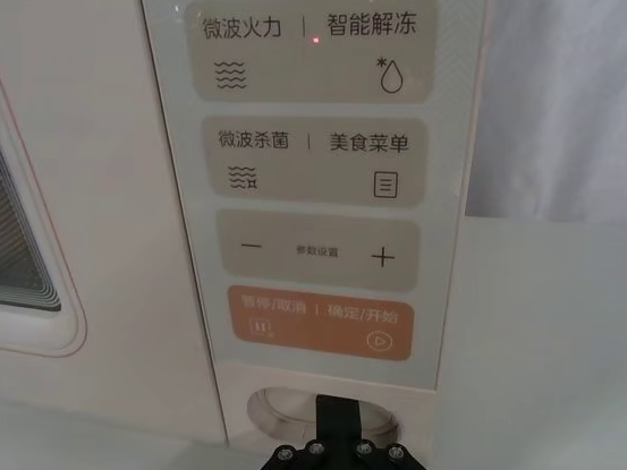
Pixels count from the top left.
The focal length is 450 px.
[request] Does the photo show an orange key? (yes/no)
[reply] Yes
[request] What's the spatial distance between point x=475, y=58 and the button at x=276, y=409? Measure in inches.
[reply] Around 5.2 in.
[request] depth from camera for point x=69, y=7
Measure in inches.
[reply] Maybe 4.4 in.
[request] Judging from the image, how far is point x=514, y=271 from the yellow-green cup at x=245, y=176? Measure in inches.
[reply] I don't see a yellow-green cup.
[request] Say whether point x=445, y=170 sits closer to the lens than point x=480, y=242 does. (yes/no)
[reply] Yes
